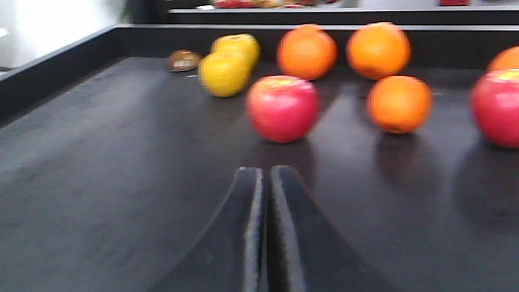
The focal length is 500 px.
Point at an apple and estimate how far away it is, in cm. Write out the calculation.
Position in the image: (281, 100)
Edges: (246, 108), (317, 108)
Span in the image = 317 - 246 = 71 px
Real span ≈ 9.6 cm
Depth = focal length * real span / span in the image = 500 * 9.6 / 71 = 67.6 cm
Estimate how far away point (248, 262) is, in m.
0.078
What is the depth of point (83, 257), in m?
0.522
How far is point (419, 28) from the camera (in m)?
0.852
